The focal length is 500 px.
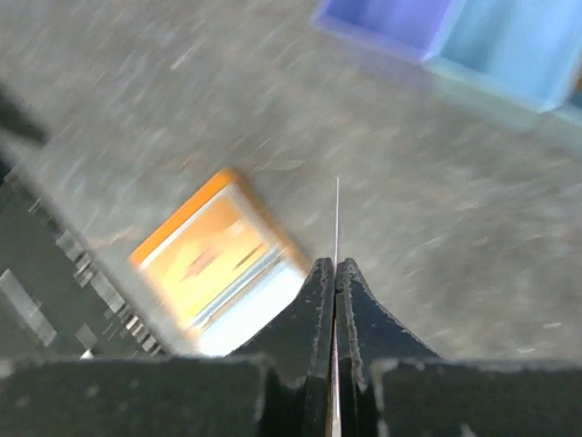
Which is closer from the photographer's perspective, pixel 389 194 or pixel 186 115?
pixel 389 194

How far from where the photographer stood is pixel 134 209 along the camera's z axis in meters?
0.41

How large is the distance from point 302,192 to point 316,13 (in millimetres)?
136

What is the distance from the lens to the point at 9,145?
450 mm

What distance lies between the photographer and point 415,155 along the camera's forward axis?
350mm

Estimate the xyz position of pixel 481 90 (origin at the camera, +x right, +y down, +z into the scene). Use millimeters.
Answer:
(113, -76, 287)

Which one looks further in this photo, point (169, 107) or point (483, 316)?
point (169, 107)

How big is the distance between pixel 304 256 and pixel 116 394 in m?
0.34

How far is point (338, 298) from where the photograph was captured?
11.0 centimetres

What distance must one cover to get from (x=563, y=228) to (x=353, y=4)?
0.21 metres

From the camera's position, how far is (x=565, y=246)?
31.9 centimetres

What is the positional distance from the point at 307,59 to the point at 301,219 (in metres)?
0.12

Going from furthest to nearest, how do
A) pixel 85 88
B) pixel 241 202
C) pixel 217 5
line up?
pixel 85 88, pixel 217 5, pixel 241 202

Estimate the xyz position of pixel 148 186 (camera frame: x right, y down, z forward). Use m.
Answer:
(-0.112, -0.026, 0.410)

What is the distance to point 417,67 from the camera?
1.018ft

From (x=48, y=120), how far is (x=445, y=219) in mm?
336

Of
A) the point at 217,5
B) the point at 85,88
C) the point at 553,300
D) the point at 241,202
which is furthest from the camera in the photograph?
the point at 85,88

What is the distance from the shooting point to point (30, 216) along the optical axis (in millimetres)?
440

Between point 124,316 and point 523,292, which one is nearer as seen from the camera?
point 523,292

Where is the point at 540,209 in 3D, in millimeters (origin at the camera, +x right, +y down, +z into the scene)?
(169, -6, 324)

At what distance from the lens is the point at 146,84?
415mm

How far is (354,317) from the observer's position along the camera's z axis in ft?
0.31

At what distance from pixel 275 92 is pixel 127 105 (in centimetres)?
12.6
